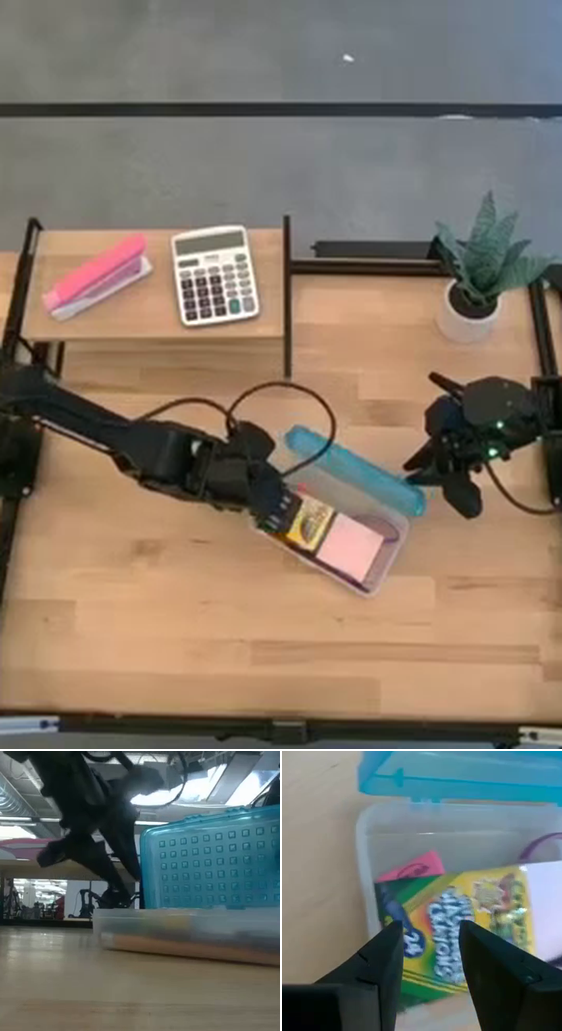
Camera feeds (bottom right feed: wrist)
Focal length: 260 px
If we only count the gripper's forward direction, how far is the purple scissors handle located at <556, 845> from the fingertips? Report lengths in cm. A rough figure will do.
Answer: 14 cm
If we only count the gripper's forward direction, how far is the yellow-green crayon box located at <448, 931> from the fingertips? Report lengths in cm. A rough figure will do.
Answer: 4 cm
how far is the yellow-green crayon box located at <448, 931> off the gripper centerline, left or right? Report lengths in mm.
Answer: right 15 mm
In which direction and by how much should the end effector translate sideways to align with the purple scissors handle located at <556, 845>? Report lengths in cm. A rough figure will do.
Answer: right 13 cm
